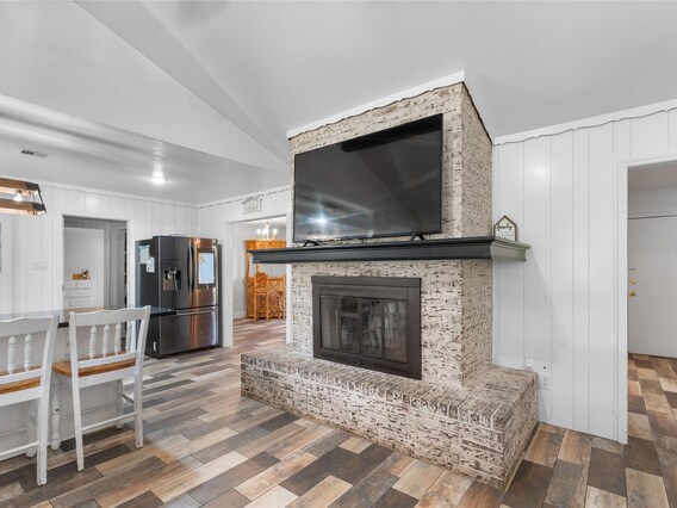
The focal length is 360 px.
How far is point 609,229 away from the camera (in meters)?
2.53

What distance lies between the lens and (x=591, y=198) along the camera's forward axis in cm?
260

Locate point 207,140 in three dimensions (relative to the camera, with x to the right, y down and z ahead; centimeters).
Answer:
(-122, -107, 345)

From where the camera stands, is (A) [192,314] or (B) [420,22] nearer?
(B) [420,22]

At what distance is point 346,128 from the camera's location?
314 cm

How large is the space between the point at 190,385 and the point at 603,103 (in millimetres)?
4374

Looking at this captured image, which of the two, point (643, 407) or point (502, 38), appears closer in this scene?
point (502, 38)

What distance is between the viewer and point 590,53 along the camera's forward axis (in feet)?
6.91

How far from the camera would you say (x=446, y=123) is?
251cm

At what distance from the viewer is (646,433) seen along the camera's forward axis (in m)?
2.59

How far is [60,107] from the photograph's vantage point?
2569 mm

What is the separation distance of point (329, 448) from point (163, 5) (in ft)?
10.2

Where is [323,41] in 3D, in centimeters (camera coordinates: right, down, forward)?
(-10, -144, 245)

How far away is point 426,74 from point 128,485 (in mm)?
3186

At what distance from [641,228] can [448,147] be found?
14.1ft

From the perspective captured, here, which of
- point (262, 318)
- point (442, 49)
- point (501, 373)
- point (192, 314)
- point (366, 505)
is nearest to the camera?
point (366, 505)

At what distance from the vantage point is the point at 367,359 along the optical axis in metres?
2.89

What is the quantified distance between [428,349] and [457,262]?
2.18ft

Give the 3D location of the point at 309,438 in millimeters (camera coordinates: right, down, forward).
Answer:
(-207, 1331, 2612)

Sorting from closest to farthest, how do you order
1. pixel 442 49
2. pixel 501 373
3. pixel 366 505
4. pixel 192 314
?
pixel 366 505 → pixel 442 49 → pixel 501 373 → pixel 192 314

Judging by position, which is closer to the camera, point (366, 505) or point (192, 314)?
point (366, 505)

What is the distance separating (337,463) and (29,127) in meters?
3.49

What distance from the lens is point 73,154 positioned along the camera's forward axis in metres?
3.69
